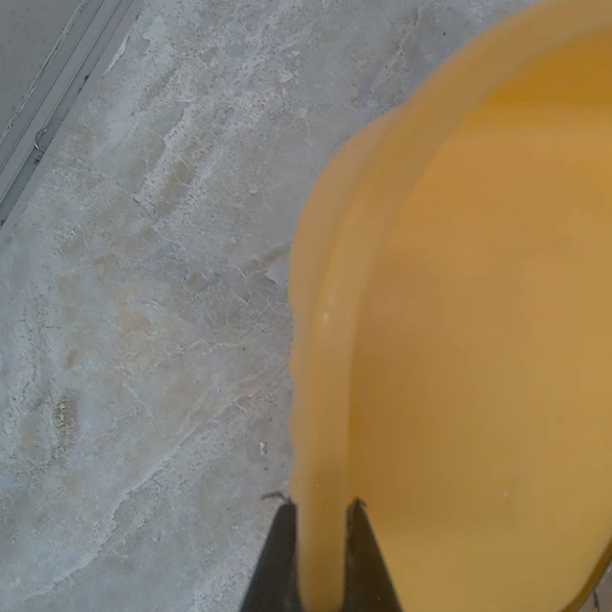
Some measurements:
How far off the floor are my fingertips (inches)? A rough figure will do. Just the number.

5

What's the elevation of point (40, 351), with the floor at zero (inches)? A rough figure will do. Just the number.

0

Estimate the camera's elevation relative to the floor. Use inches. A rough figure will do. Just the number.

9

